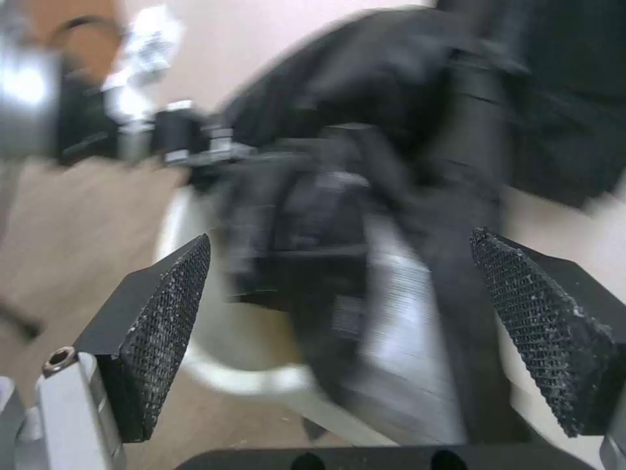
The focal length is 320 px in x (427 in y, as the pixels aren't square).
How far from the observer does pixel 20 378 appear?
1.996 feet

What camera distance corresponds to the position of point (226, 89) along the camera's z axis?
89.9 centimetres
